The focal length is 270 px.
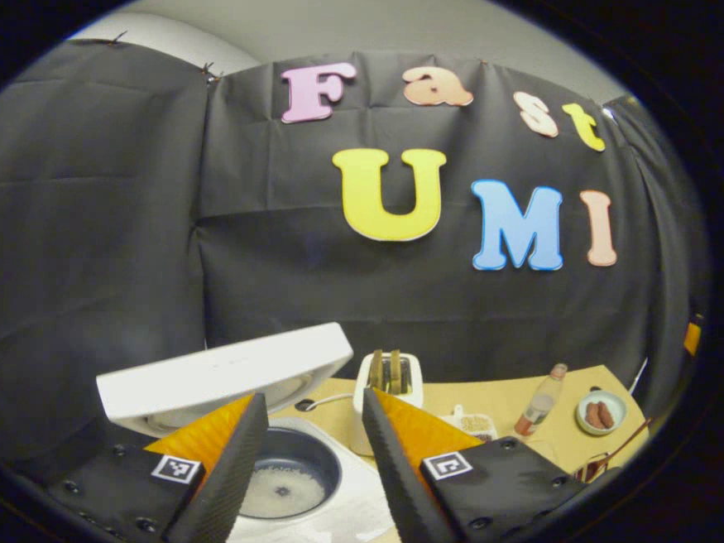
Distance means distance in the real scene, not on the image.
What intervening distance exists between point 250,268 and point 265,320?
20.6 cm

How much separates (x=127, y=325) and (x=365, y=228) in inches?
31.28

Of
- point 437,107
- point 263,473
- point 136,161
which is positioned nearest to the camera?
point 263,473

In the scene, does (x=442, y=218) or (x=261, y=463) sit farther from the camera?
(x=442, y=218)

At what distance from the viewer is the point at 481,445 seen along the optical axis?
70 mm

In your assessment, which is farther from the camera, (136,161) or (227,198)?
(227,198)

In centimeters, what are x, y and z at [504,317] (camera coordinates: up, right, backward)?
(-16.5, 49.0, -79.2)

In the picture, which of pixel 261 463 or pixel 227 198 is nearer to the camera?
pixel 261 463

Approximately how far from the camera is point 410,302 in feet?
2.656

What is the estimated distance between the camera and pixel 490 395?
62.7cm

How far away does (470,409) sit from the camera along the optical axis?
0.573 meters

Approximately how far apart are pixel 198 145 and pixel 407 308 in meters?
0.988

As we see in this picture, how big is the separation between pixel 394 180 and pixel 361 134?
20.6cm

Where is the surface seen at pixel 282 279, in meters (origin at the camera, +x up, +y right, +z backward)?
(-0.028, -0.249, -0.805)

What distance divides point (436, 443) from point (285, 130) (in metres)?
0.956

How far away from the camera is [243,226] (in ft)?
2.575

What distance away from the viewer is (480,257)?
78.1 centimetres

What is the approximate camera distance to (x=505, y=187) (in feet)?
2.425

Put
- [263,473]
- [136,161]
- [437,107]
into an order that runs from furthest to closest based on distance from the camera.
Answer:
[437,107]
[136,161]
[263,473]

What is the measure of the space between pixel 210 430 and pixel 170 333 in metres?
0.808

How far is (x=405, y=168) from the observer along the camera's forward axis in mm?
764

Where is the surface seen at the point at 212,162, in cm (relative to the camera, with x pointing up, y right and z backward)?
(45.4, -50.8, -75.6)

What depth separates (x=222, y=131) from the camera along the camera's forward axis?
742 mm
